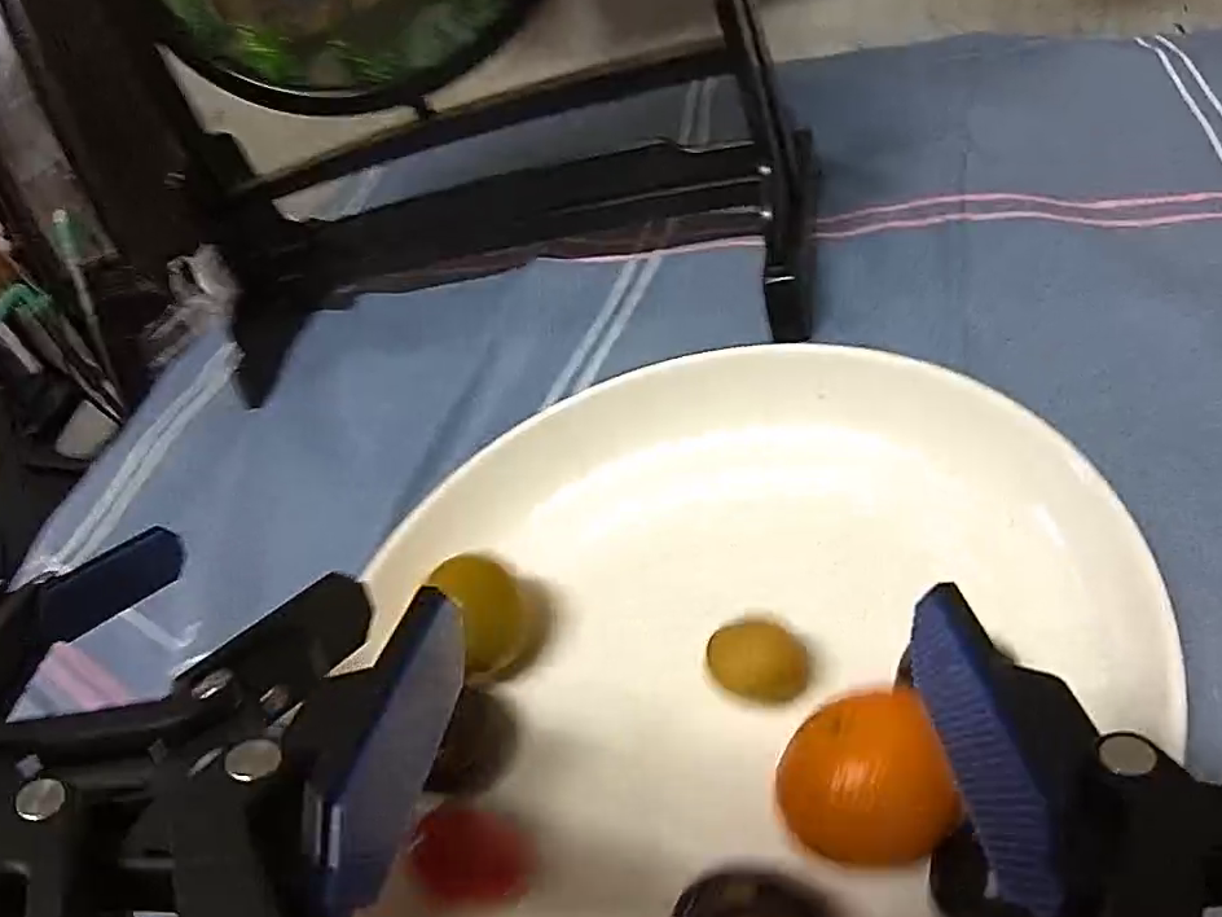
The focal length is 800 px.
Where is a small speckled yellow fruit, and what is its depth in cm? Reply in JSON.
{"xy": [756, 661], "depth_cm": 20.7}
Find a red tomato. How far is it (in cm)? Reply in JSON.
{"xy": [469, 854], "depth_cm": 17.9}
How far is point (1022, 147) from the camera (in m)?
0.363
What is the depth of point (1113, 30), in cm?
80.7
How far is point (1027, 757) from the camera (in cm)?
7.6
